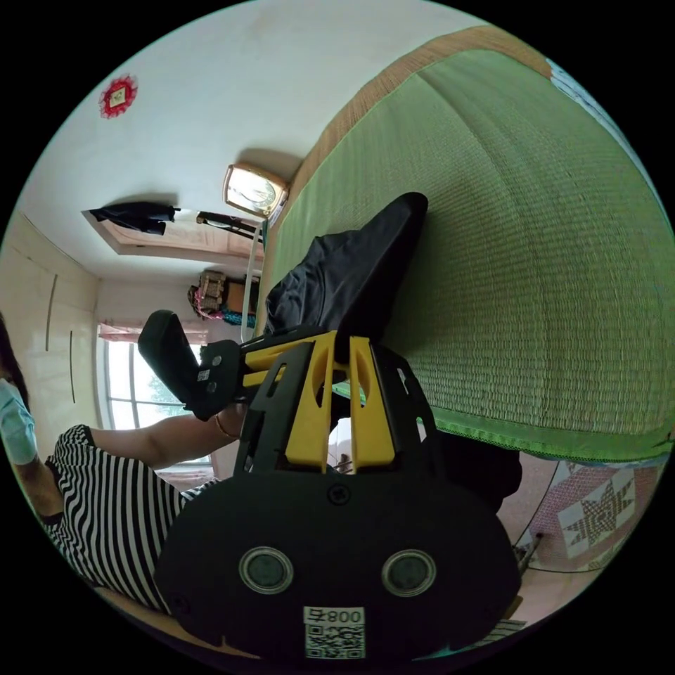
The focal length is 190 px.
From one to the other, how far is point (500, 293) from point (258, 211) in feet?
5.430

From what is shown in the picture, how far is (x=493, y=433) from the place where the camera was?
15.9cm

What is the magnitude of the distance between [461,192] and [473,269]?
11.8 cm

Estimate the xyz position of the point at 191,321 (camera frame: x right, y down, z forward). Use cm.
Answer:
(-278.4, -45.3, 305.8)

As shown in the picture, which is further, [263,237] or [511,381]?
[263,237]

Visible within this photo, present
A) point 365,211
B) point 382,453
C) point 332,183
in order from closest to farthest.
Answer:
point 382,453
point 365,211
point 332,183

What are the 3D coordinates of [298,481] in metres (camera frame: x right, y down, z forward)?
(-0.012, 0.039, 0.048)

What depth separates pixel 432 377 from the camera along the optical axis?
0.232 m

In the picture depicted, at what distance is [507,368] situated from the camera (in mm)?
153

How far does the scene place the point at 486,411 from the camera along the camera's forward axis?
0.558 ft

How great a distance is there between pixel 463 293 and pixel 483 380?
0.332 feet

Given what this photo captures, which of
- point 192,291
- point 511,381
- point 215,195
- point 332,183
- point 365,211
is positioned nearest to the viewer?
point 511,381

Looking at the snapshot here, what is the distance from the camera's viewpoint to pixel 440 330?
22.4 centimetres

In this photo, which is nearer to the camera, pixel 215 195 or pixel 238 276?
pixel 215 195

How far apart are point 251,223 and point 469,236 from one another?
6.125 feet

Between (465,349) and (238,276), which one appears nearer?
(465,349)

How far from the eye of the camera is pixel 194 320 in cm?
308.4

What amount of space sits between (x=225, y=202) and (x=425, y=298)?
1.610 m

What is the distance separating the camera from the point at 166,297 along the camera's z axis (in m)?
2.704

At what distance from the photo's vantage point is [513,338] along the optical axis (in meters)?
0.148

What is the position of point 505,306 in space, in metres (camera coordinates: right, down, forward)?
(0.171, -0.041, 0.155)

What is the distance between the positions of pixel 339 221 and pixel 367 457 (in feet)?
1.781

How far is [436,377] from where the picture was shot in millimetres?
226
